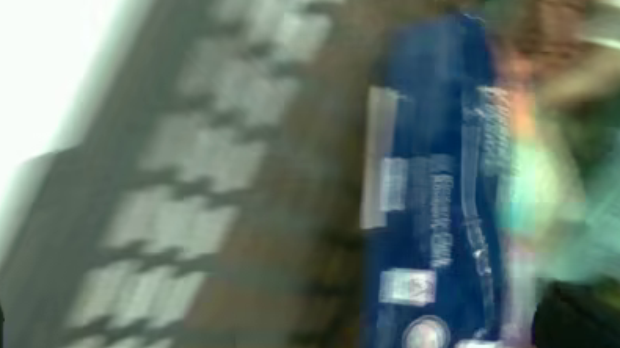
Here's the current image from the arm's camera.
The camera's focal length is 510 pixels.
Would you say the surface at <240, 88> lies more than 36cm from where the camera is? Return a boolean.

False

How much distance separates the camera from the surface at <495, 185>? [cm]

23.9

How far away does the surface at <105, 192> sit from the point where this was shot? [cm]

21.5

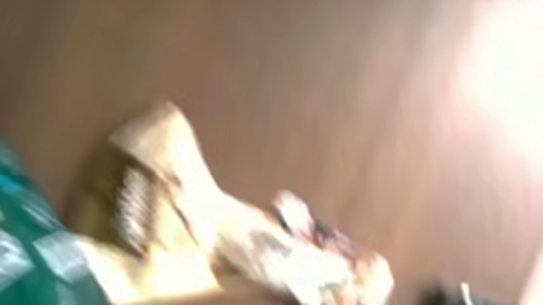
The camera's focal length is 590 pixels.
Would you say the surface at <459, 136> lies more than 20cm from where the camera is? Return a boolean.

True

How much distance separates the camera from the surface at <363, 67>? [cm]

41.1

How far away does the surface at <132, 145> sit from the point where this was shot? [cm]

38.4

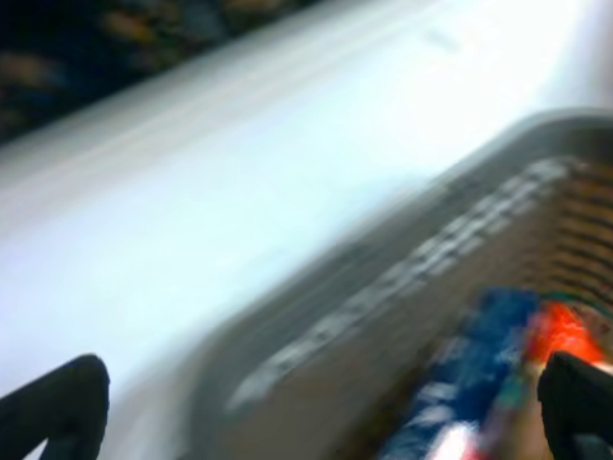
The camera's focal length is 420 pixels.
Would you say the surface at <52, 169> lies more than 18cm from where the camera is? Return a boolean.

True

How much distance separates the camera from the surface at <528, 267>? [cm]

44.8

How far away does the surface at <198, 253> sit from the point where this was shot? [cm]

40.4

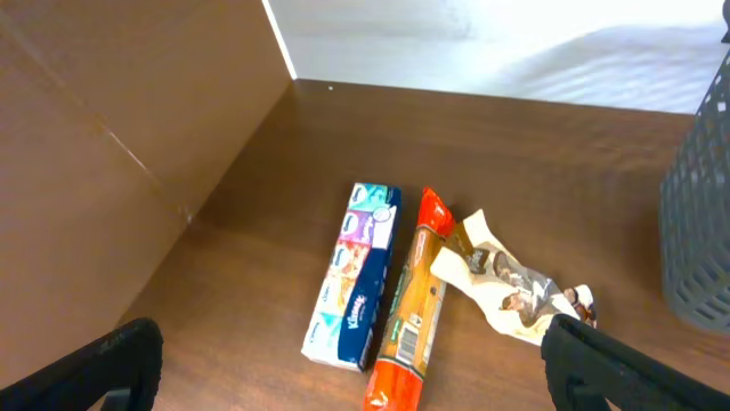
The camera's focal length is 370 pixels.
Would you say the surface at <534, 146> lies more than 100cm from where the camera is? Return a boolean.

False

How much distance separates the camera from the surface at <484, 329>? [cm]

47.9

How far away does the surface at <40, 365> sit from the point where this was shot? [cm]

49.4

